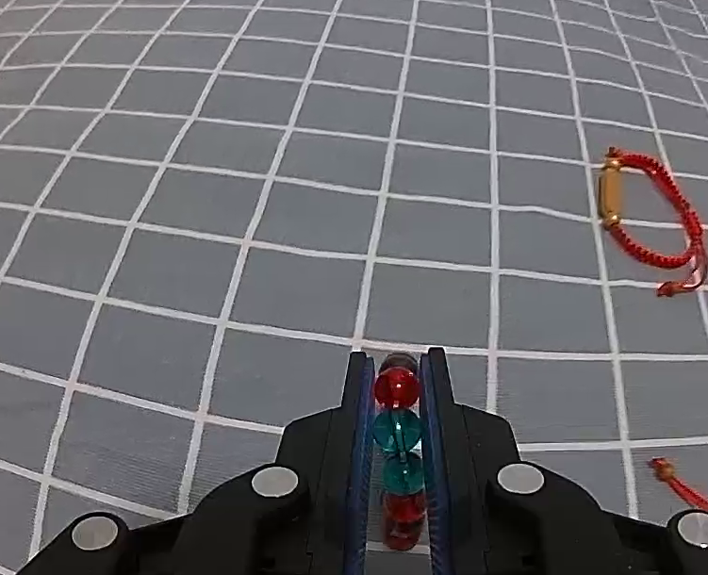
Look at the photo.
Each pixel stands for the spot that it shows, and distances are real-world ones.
Euclidean the spot at <442, 465>–the spot at <600, 254>: 18.5 cm
Euclidean the spot at <636, 464>–the spot at <551, 251>: 9.8 cm
Euclidean the spot at <622, 96>–the spot at <589, 485>: 23.8 cm
depth reading for the spot at <442, 465>: 8.4 cm
